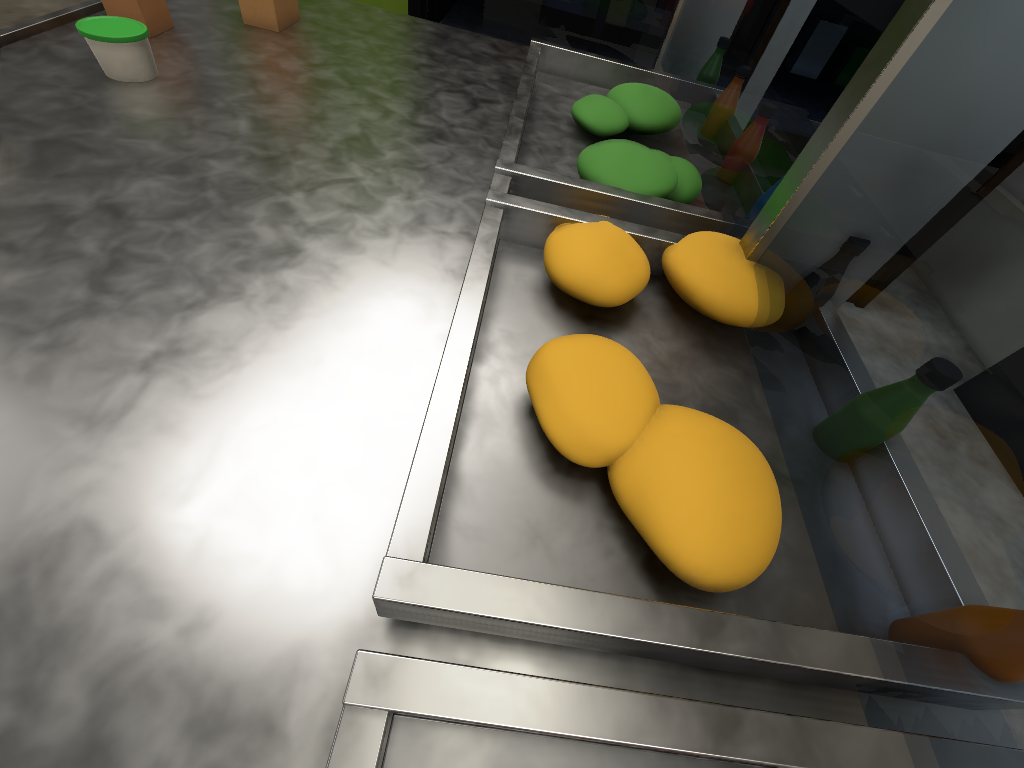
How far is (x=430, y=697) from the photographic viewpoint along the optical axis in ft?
0.910

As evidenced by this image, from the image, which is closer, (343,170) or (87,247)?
(87,247)

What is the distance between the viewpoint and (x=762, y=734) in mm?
298

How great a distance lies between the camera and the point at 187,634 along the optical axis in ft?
1.136

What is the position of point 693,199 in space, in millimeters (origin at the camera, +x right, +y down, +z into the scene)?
(339, -345, 820)

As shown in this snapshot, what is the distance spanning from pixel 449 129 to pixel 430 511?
0.884 metres

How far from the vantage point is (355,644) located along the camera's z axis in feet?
1.188

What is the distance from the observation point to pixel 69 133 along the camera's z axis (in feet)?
2.303

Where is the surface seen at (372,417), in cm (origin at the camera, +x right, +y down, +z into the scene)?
(-15.7, 3.8, 49.2)

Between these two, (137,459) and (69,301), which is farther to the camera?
(69,301)

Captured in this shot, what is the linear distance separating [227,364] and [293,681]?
0.337 metres

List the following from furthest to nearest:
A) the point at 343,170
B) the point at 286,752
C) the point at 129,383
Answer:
1. the point at 343,170
2. the point at 129,383
3. the point at 286,752

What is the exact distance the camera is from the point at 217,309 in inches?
21.41

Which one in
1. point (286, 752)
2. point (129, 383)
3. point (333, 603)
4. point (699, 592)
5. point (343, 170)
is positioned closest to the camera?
point (286, 752)

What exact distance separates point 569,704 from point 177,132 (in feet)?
3.307

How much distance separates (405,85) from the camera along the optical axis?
1044 mm

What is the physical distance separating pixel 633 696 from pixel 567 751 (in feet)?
0.249

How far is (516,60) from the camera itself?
129.1 centimetres

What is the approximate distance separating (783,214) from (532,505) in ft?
1.616

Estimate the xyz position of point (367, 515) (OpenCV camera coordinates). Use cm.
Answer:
(-14.1, 12.8, 42.6)

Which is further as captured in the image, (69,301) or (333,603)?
(69,301)

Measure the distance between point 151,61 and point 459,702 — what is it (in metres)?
1.183

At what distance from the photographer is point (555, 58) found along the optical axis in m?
1.161
